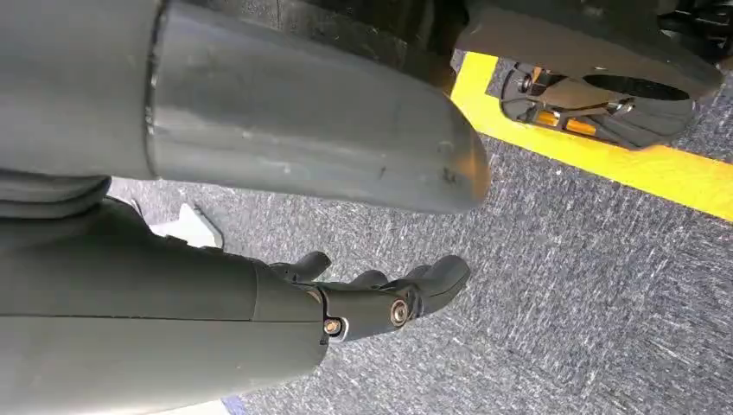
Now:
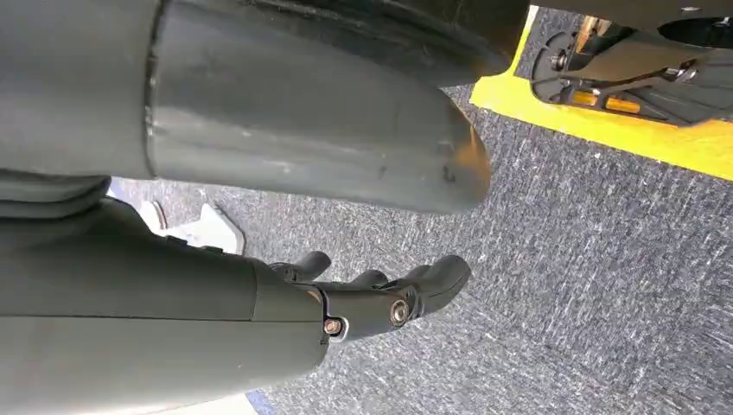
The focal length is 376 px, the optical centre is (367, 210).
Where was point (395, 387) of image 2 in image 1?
[367, 389]
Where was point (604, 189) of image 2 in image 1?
[564, 204]
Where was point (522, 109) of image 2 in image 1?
[492, 125]
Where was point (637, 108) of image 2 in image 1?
[593, 131]
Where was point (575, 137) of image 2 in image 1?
[539, 154]
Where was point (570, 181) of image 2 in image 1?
[534, 196]
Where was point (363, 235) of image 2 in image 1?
[340, 240]
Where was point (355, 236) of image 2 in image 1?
[332, 241]
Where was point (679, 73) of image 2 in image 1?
[618, 107]
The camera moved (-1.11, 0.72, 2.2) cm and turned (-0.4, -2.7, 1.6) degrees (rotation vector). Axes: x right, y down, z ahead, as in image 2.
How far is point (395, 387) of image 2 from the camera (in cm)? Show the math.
Match in image 1: (367, 389)
Lens distortion: small
With the camera's turn undone = (367, 389) rotated by (0.4, 2.7, -1.6) degrees = (390, 386)
Shift in x = 390 − 395 = -5 px, too small to triangulate
Depth by eye ≈ 75.8 cm
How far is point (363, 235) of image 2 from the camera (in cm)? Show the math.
Match in image 1: (340, 240)
Lens distortion: small
With the camera's turn undone = (340, 240) rotated by (0.4, 2.7, -1.6) degrees = (359, 238)
Shift in x = 359 − 363 = -4 px, too small to triangulate
Depth by eye ≈ 78.4 cm
